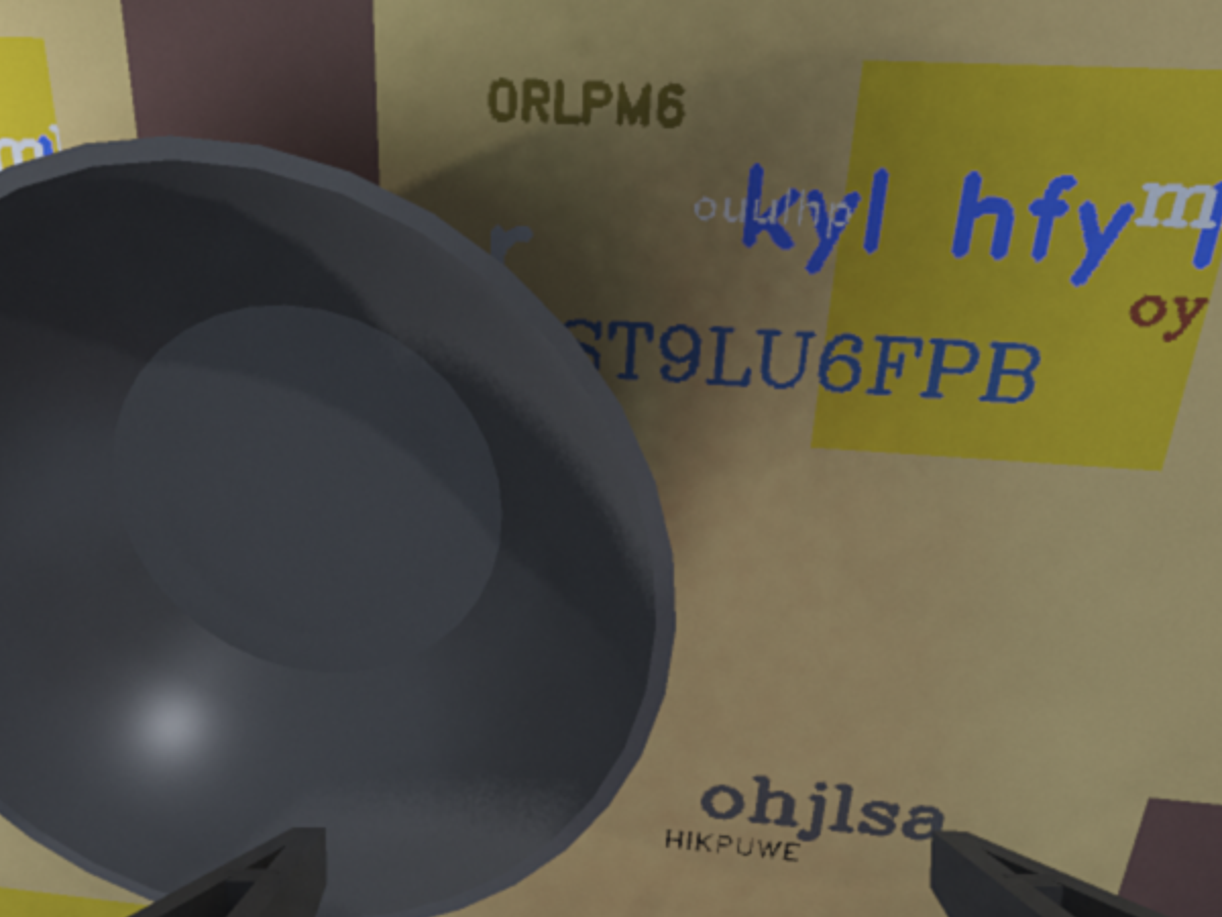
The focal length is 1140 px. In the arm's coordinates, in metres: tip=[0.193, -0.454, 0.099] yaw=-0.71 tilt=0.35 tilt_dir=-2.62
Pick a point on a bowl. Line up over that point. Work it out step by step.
Bowl: at (243, 526)
Going straight down, the gripper lands at: (638, 706)
Gap right in the image ≈ -0.077 m
Gap up in the image ≈ 0.009 m
Image right, in the arm's axes = (cos(yaw), sin(yaw)) = (cos(-0.71), sin(-0.71)) = (0.758, -0.652)
Image up, in the arm's axes = (-sin(yaw), cos(yaw)) = (0.652, 0.758)
Move = gap right * image right + gap up * image up = -0.077 * (0.758, -0.652) + 0.009 * (0.652, 0.758) = (-0.052, 0.057) m
Target = tip + move = (0.193, -0.454) + (-0.052, 0.057) = (0.141, -0.397) m
Length of the move = sqrt((-0.052)^2 + 0.057^2) = 0.077 m
Lined up before the move (within 0.02 m)? 0.077 >= 0.02, so no
